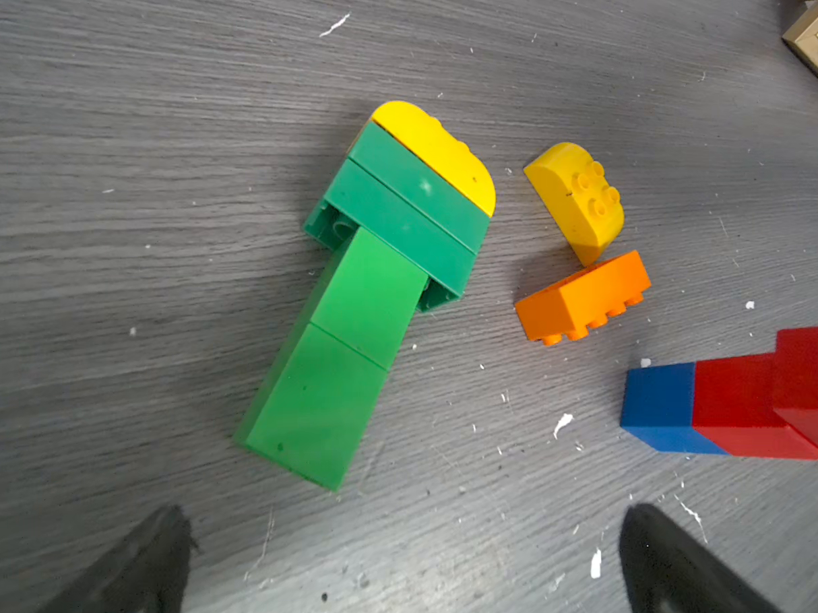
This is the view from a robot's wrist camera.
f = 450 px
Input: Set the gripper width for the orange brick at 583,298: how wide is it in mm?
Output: 27 millimetres
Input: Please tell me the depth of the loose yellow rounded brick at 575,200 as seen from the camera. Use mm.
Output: 236 millimetres
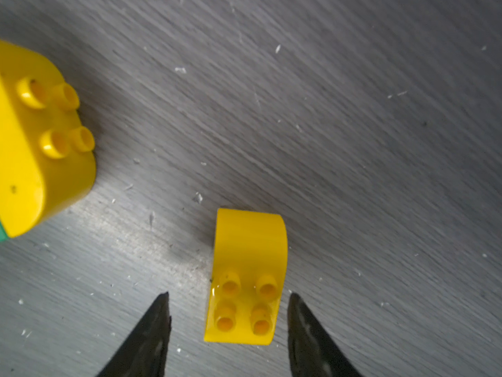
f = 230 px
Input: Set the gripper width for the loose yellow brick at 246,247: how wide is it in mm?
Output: 30 millimetres
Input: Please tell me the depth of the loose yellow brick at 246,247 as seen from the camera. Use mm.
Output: 97 millimetres
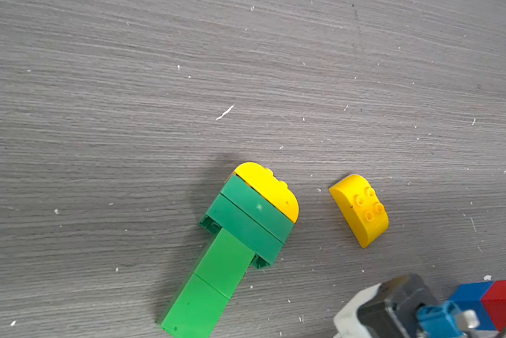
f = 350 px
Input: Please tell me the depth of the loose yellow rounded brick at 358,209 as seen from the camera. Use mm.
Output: 324 millimetres
